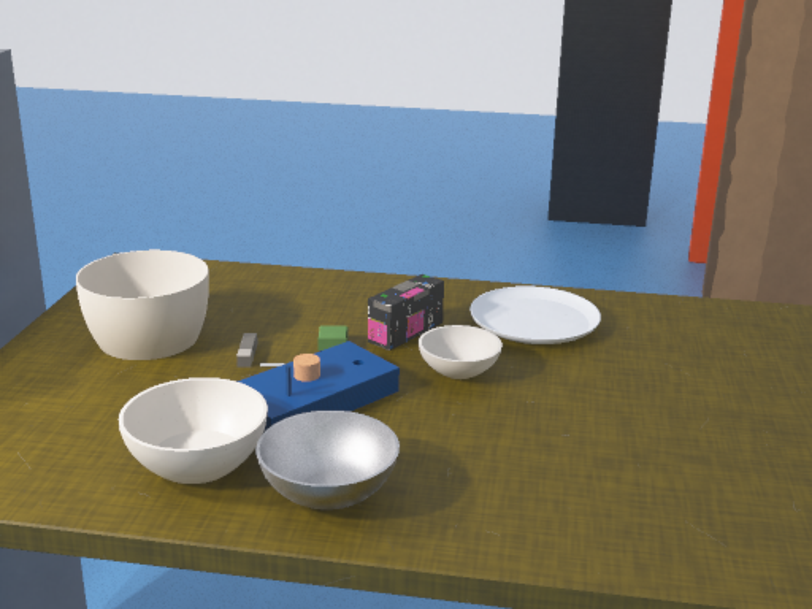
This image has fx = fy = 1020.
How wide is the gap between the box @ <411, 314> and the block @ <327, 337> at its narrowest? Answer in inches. 1 inch
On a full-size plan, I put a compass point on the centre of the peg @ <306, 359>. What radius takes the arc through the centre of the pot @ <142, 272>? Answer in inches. 10 inches
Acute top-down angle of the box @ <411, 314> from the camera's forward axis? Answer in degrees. 39 deg
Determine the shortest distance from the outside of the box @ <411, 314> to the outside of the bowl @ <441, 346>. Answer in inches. 2 inches
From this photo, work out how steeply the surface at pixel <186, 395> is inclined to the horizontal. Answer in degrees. 74 deg
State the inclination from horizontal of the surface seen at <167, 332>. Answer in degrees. 77 deg
